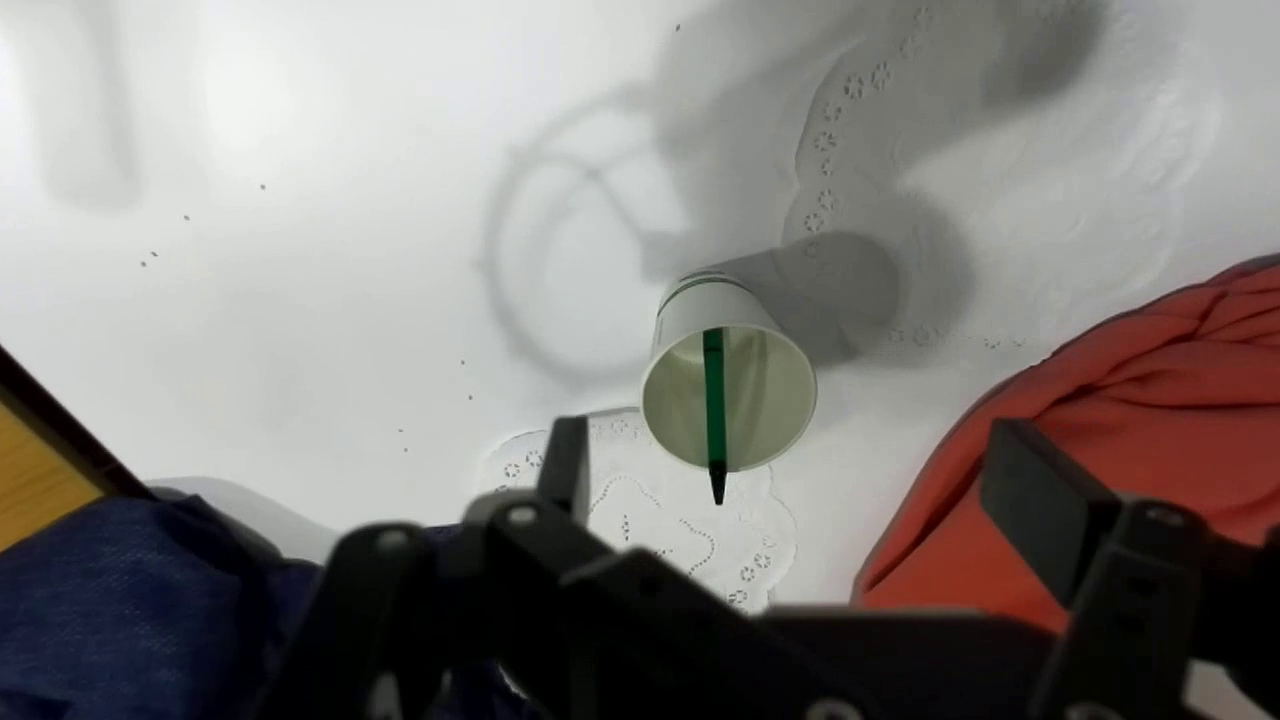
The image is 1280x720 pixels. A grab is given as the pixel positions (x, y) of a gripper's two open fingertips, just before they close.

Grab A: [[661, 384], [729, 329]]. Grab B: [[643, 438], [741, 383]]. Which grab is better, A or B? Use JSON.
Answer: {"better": "B", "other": "too_narrow"}

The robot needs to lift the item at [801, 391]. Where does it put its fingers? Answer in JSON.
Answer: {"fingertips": [[635, 413], [758, 297]]}

